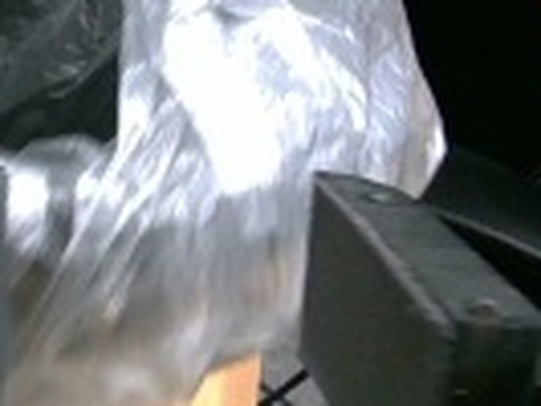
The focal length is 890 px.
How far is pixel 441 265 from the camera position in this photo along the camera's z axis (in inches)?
3.25

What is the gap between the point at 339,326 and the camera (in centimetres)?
9.4

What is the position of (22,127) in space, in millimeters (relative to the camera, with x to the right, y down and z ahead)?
(-84, -26, 291)

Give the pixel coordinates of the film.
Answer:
(136, 253)

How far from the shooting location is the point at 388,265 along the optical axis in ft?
0.272

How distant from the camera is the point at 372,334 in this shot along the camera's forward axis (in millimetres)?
86

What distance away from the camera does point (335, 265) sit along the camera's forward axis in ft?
0.311

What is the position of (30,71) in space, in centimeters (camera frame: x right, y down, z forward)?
(-8.1, -4.5, 28.9)

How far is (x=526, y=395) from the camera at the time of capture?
7.6cm

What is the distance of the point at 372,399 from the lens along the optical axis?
8.7cm

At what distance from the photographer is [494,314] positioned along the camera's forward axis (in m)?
0.075
